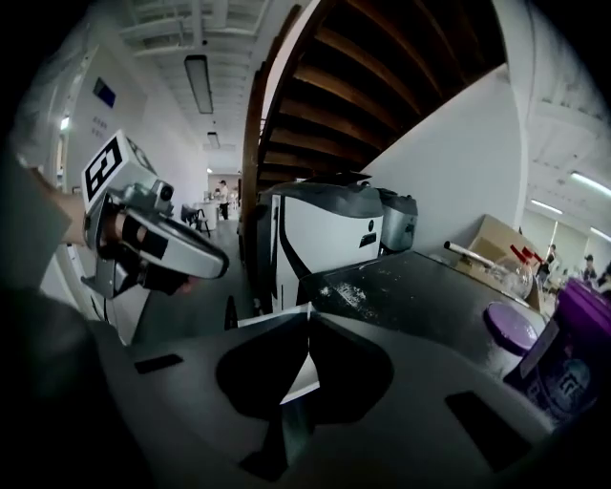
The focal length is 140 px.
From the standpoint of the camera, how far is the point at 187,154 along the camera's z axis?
2487 mm

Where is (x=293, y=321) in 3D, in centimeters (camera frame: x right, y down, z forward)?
(-1.1, 5.5, 9.4)

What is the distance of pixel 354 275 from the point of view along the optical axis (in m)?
0.339

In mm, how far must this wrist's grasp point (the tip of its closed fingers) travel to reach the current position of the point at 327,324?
28

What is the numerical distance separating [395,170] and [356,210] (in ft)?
4.218

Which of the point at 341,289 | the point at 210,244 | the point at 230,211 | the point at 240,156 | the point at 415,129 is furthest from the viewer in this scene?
the point at 230,211

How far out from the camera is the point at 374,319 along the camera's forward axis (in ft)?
0.693

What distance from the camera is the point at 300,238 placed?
1.898 ft

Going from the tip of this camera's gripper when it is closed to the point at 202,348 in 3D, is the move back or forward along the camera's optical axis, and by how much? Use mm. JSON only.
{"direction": "back", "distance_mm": 60}

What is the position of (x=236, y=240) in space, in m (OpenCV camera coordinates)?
(-1.529, -0.055, 2.849)

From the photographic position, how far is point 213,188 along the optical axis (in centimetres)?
413.8

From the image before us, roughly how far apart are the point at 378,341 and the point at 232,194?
5497 millimetres

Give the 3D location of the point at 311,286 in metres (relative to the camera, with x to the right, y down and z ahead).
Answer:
(0.005, 0.089, 0.292)

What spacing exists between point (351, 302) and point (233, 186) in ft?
17.686

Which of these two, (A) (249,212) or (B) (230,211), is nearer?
(A) (249,212)

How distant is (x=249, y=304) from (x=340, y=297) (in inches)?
49.85

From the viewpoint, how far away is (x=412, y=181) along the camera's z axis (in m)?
1.201

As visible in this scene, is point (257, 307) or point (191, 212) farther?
point (191, 212)

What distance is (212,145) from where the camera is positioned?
3003 millimetres

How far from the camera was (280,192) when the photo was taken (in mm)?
626

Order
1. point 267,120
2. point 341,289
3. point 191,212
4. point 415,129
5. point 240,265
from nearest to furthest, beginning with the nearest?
point 341,289 → point 267,120 → point 415,129 → point 240,265 → point 191,212

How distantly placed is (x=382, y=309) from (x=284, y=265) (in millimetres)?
491

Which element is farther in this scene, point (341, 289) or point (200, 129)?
point (200, 129)

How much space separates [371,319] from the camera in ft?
0.695

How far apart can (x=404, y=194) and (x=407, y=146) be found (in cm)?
50.2

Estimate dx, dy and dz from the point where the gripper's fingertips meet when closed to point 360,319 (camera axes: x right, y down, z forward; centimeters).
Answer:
(9.0, 7.1, 10.5)

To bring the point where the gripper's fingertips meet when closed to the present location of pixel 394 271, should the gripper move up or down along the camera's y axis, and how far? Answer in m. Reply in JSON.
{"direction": "down", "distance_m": 0.028}
